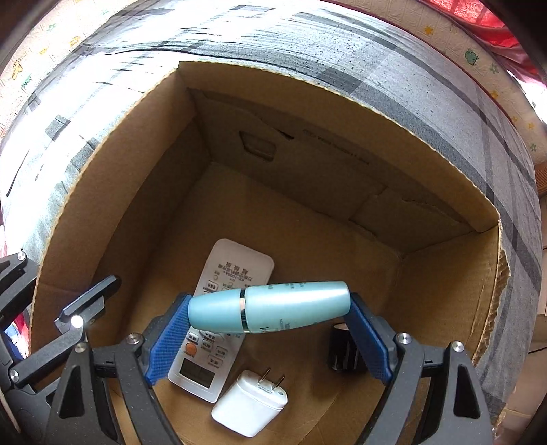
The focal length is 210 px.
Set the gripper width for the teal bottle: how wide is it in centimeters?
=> roughly 2.5 centimeters
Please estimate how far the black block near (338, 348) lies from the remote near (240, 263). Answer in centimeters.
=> My estimate is 9.4 centimeters.
